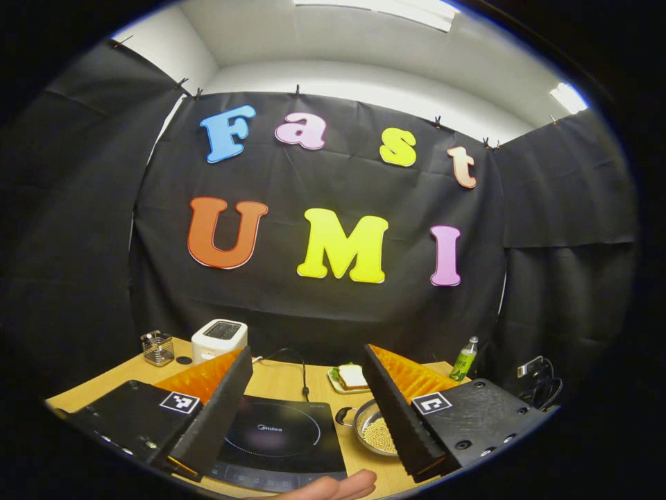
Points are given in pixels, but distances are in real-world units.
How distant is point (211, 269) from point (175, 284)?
177 mm

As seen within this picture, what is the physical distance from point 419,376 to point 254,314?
0.800 m

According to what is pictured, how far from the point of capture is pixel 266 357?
778 millimetres

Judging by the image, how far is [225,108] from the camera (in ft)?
2.755

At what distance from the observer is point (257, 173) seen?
850 millimetres

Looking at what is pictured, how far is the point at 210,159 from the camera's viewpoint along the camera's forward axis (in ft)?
2.636

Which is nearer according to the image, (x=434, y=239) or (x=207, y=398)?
(x=207, y=398)

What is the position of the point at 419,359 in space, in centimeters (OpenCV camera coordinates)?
(41.2, 56.6, 85.5)

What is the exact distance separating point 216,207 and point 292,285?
470mm

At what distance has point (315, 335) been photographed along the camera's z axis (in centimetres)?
81.6

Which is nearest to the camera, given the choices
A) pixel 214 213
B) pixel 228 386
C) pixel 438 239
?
pixel 228 386

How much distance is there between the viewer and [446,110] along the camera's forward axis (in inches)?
49.37

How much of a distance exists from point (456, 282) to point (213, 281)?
1048mm

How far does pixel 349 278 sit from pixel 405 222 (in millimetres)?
365

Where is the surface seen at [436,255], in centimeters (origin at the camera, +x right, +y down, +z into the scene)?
(45.3, 2.7, 89.2)

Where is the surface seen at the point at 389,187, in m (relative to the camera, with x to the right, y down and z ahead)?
(0.258, -0.319, 0.940)

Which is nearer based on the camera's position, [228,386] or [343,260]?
[228,386]

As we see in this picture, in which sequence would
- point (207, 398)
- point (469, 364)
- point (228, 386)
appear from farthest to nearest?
point (469, 364) → point (228, 386) → point (207, 398)

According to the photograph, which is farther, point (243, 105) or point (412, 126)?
point (412, 126)

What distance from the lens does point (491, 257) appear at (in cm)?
93.1

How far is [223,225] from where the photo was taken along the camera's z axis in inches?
31.26

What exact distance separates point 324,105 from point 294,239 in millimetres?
849

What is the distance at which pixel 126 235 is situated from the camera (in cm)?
60.9
